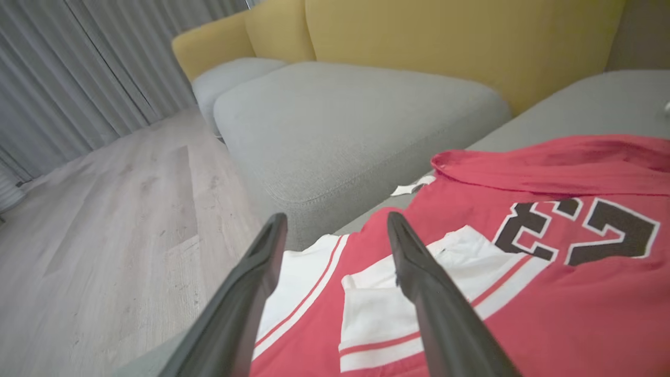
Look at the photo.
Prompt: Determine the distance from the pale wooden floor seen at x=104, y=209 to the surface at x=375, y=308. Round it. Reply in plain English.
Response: The straight-line distance between the pale wooden floor seen at x=104, y=209 and the surface at x=375, y=308 is 176 cm.

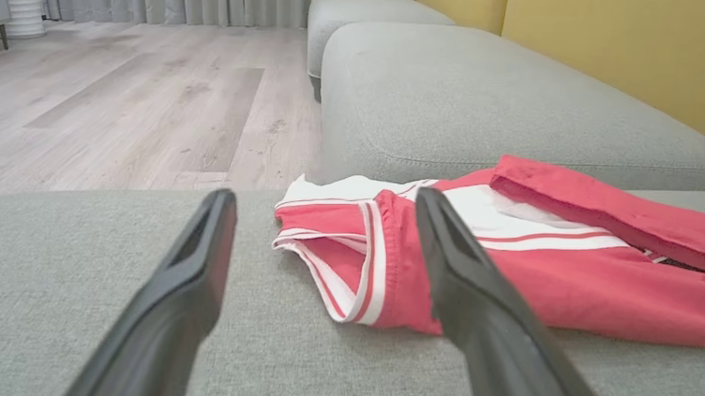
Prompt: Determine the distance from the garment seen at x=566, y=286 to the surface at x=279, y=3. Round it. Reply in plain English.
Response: The straight-line distance between the garment seen at x=566, y=286 and the surface at x=279, y=3 is 346 cm.

